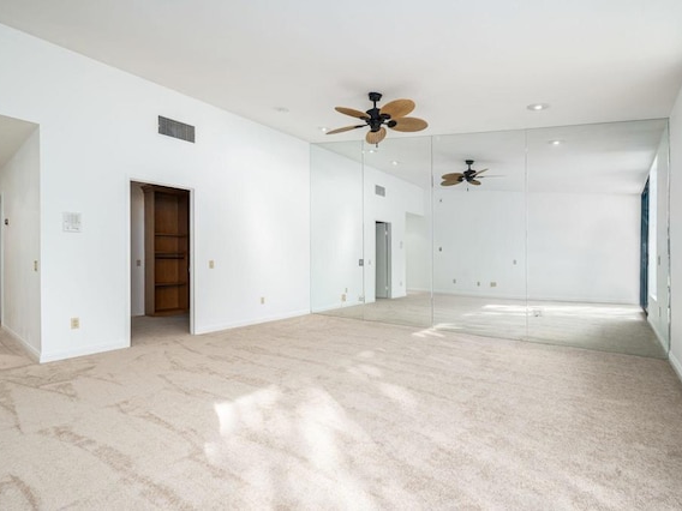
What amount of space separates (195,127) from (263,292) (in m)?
2.64

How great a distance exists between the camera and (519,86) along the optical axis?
4.63 metres

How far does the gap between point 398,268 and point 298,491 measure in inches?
215

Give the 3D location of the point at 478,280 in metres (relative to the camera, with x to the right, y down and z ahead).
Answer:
(2.01, 0.36, 5.98)

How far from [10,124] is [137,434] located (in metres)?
3.45

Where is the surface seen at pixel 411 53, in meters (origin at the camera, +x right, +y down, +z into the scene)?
(0.68, -1.96, 3.95)

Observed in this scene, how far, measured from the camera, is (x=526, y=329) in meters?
5.53

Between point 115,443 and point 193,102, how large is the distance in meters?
4.39

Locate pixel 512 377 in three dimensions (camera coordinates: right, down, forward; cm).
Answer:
(158, 113, 378)

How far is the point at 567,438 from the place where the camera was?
2517 mm

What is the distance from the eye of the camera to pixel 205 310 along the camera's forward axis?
562 centimetres

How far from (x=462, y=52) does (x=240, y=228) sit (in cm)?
380

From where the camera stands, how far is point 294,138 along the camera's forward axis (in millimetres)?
7110

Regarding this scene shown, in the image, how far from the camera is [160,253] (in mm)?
7817

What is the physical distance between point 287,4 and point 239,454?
322 centimetres

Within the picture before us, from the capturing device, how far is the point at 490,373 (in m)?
3.90

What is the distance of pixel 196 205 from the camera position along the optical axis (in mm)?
5486

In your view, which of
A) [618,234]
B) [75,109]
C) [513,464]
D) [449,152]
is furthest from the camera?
[449,152]

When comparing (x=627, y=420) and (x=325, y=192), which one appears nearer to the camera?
(x=627, y=420)

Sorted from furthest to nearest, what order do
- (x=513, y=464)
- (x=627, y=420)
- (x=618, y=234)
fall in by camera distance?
(x=618, y=234)
(x=627, y=420)
(x=513, y=464)

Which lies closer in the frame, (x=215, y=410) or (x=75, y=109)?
(x=215, y=410)

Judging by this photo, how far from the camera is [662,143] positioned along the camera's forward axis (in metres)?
5.03

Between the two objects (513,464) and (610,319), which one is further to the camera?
(610,319)
